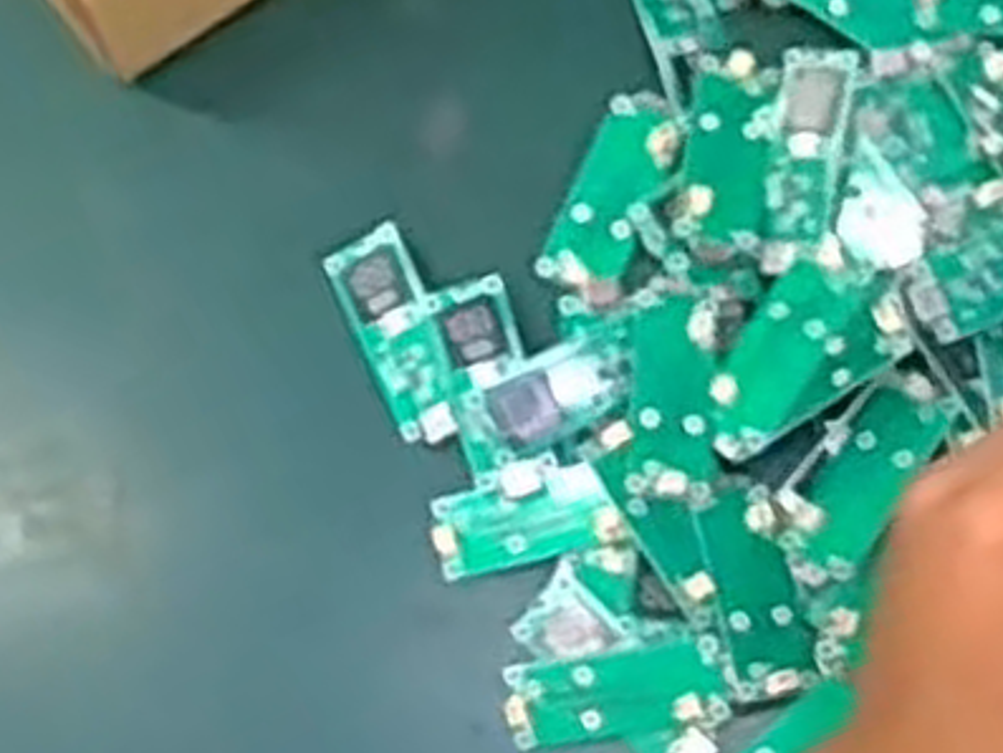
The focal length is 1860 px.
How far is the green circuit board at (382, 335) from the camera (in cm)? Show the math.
Edge pixels: (355, 239), (446, 438)
Actual span ≈ 5.1 cm
Span in pixels = √((446 − 355)² + (438 − 239)²) = 219 px
Distance = focal length × actual span / span in pixels = 1860 × 5.1 / 219 = 43.3 cm
